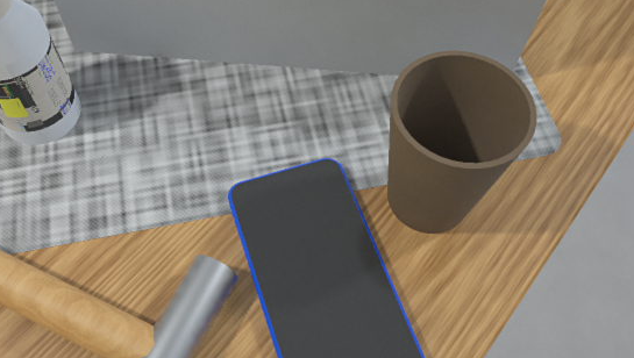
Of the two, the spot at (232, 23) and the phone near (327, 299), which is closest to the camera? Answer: the phone near (327, 299)
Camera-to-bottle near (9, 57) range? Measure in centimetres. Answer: 34.1 cm
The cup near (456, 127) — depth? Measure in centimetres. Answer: 37.6 cm
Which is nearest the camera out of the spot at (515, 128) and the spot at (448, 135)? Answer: the spot at (515, 128)
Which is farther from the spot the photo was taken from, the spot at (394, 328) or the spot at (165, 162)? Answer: the spot at (165, 162)
